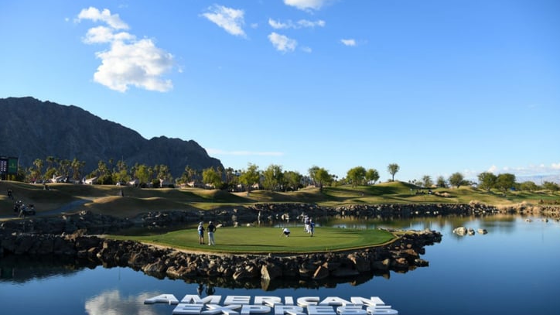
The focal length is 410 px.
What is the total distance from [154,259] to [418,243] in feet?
88.3

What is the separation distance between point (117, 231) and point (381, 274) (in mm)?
38844

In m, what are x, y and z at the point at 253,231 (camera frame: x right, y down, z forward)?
(-2.99, 8.23, 45.67)

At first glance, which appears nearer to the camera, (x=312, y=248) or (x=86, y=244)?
(x=312, y=248)

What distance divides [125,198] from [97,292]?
2135 inches

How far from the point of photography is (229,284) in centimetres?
2636

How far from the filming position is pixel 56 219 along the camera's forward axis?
55.4 m

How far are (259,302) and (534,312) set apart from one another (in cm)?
1460

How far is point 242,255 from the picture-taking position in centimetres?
3105

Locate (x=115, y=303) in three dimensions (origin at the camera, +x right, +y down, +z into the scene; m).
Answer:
(-9.05, 8.02, 22.34)

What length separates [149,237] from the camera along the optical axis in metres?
40.3

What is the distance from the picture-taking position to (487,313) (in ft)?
70.3

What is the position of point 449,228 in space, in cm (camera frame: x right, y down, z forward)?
(2615, 1105, 6399)

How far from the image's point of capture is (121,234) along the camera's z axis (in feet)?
167

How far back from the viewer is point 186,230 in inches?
1836

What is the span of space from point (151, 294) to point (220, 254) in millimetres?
8126

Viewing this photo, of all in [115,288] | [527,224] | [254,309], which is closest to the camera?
[254,309]

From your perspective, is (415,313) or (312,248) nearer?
(415,313)

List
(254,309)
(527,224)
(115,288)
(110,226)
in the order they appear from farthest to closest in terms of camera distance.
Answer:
(527,224)
(110,226)
(115,288)
(254,309)

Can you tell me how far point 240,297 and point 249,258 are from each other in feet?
24.7

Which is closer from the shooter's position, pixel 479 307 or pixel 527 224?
pixel 479 307

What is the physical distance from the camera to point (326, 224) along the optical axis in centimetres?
6772

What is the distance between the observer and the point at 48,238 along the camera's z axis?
4050cm
